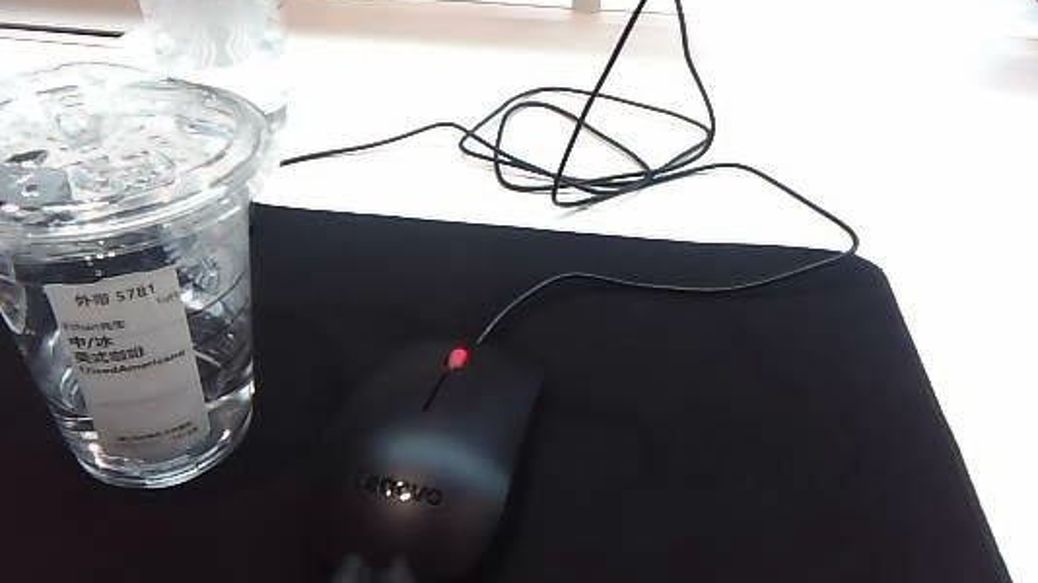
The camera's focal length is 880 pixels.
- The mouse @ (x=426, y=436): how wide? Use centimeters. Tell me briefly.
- Side to side, the width of the mouse @ (x=426, y=436) is about 5.7 cm.
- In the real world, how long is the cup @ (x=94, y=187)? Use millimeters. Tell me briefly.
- At full length, the cup @ (x=94, y=187) measures close to 125 mm.
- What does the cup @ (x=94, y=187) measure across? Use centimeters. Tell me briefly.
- The real-world width of the cup @ (x=94, y=187) is close to 8.0 cm.
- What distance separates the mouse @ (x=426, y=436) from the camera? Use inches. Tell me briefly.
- The distance between the lens and the mouse @ (x=426, y=436) is 10.2 in.
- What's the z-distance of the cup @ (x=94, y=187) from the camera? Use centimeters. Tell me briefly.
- From where the picture was taken, the cup @ (x=94, y=187) is about 22.6 cm away.
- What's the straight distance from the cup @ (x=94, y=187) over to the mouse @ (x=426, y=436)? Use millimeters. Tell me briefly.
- The distance from the cup @ (x=94, y=187) to the mouse @ (x=426, y=436) is 114 mm.
